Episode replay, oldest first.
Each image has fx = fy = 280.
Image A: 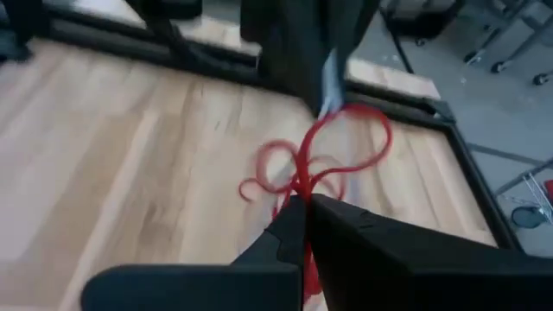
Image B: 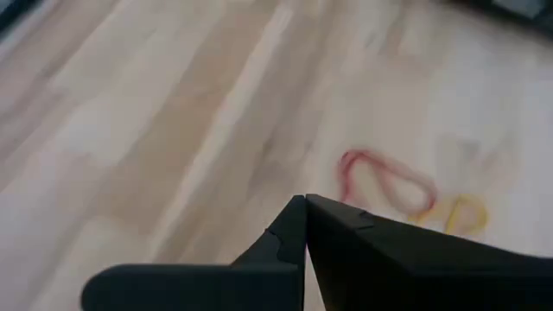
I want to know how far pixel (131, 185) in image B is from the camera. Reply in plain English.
Looks like 200 mm.
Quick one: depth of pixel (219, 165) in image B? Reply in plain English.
214 mm, roughly.
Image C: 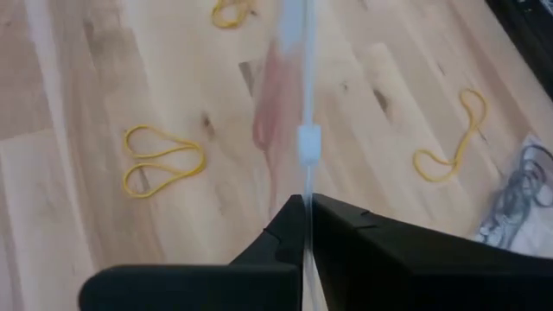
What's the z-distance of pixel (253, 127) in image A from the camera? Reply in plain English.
It's roughly 425 mm from the lens.
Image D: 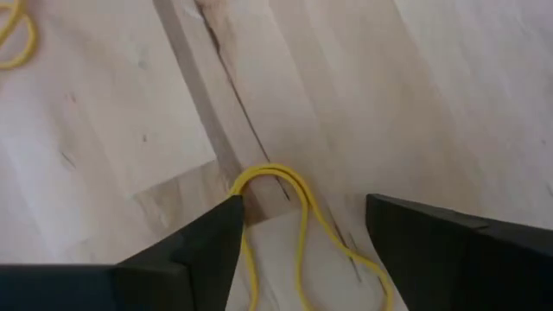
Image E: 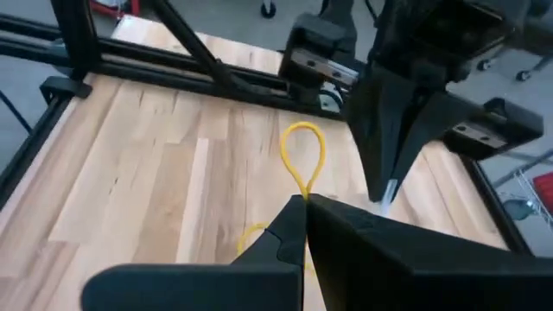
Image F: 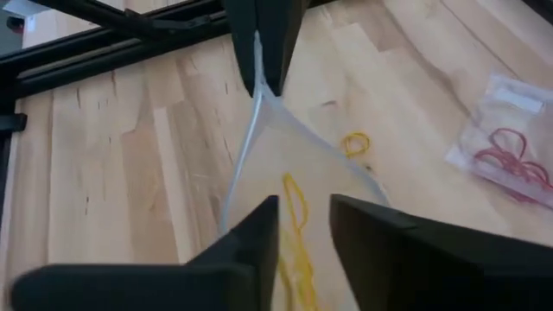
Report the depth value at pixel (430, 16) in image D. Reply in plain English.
Pixel (430, 16) in image D sits about 99 mm away.
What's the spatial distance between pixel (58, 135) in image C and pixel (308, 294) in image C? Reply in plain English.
Around 258 mm, point to point.
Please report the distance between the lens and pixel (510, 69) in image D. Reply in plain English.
About 97 mm from the camera.
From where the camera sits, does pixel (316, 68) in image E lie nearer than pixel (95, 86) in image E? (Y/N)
Y
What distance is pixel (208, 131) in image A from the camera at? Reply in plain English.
Its depth is about 395 mm.
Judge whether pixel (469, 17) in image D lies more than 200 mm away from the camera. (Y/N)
N
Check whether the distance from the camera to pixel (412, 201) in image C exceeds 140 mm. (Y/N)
Y
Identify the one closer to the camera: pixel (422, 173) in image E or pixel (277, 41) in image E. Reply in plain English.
Pixel (422, 173) in image E is closer to the camera.
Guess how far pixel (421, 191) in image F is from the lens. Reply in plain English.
Pixel (421, 191) in image F sits about 285 mm away.
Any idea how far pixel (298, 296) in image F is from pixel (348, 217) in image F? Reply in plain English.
roughly 201 mm
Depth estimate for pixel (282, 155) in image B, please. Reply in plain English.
The camera is 224 mm from pixel (282, 155) in image B.
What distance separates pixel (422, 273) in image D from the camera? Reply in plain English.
Depth: 68 mm.
